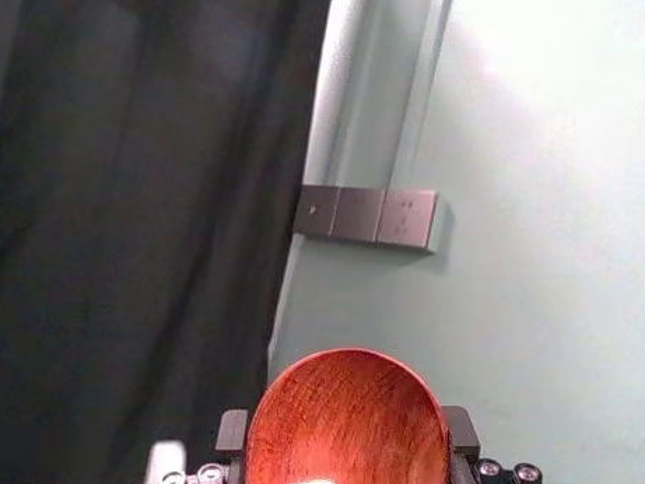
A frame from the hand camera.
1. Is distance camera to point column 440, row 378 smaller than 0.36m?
no
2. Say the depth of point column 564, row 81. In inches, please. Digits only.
30.2
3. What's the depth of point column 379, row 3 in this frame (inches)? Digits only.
39.4
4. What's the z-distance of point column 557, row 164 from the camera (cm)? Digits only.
74.8
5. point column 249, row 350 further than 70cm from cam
yes
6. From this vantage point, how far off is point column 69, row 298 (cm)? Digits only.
78.9
